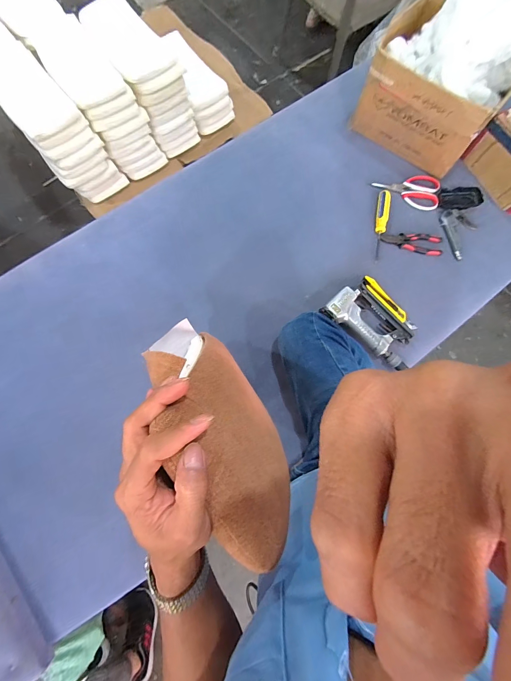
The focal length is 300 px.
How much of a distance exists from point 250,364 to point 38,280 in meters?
0.529

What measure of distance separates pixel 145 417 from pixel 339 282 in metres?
0.612

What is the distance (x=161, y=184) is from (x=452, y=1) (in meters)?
0.744

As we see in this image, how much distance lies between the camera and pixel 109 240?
757 mm

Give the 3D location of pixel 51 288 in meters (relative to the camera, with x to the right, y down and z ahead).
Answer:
(-0.472, -0.122, 0.699)

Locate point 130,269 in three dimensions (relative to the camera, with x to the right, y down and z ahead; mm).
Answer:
(-308, -176, 744)

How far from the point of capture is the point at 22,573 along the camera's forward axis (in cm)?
58.3

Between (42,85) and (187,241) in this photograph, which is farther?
(42,85)

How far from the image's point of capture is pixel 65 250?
2.399ft

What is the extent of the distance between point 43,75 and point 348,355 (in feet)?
5.125

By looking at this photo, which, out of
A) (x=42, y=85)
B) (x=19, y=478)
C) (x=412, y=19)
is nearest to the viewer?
(x=19, y=478)

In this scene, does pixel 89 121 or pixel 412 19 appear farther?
pixel 89 121

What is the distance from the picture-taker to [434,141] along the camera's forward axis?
748 mm

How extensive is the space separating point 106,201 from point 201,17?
5.205ft

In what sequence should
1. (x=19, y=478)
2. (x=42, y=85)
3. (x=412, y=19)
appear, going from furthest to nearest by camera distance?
(x=42, y=85) → (x=412, y=19) → (x=19, y=478)

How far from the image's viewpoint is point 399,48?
0.692 metres

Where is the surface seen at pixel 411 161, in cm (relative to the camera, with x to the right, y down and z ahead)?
(42.3, -48.9, 82.2)

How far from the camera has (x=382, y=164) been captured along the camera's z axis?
82.0 cm

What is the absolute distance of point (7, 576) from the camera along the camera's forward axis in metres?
0.574

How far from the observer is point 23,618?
0.557 metres

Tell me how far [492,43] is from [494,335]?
4.268 feet

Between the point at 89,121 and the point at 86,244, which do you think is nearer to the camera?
the point at 86,244

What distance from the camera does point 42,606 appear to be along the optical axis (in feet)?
1.887
